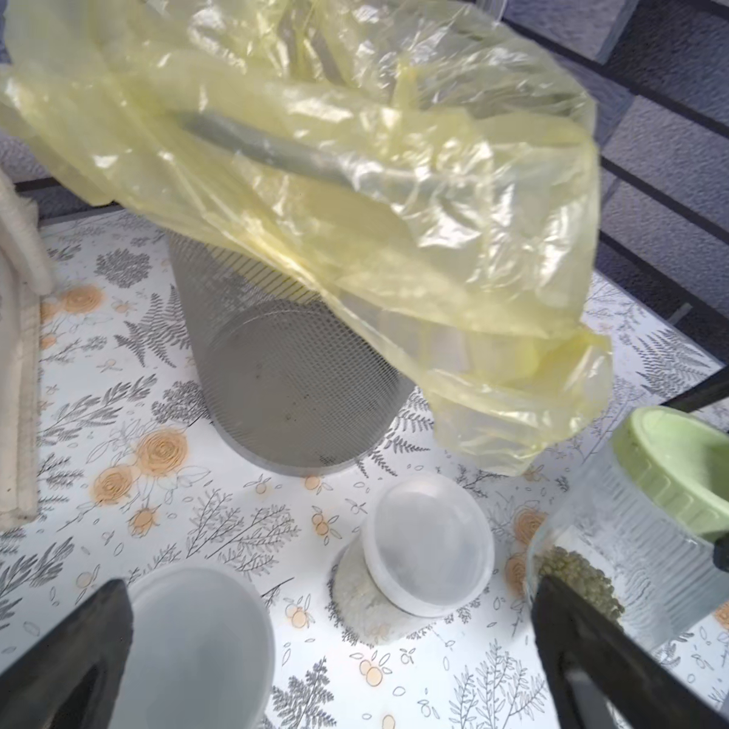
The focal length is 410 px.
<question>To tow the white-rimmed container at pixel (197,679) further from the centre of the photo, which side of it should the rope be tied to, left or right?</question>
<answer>left</answer>
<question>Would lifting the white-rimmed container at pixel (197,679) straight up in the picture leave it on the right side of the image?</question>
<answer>no</answer>
